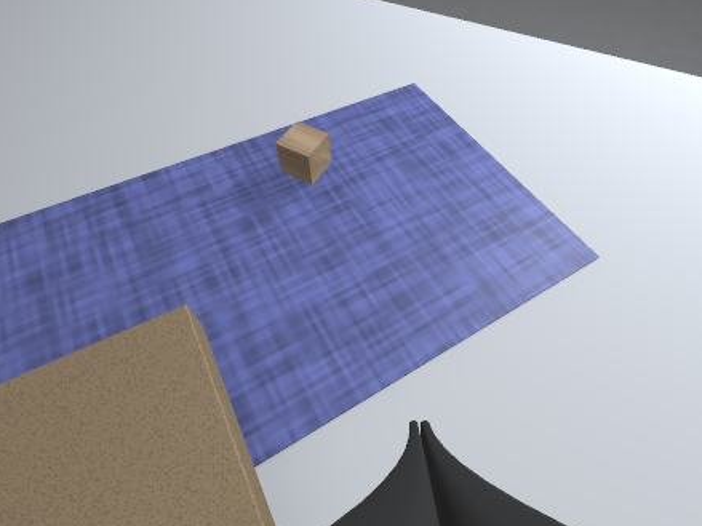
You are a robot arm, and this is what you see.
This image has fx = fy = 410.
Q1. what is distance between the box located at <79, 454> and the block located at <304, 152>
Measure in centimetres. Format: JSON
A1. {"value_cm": 18.6}

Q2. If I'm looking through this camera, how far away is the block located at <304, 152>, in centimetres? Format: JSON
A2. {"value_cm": 25.7}

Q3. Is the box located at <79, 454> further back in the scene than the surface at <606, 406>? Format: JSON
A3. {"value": false}

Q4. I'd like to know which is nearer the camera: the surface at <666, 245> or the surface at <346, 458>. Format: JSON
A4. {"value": "surface at <346, 458>"}

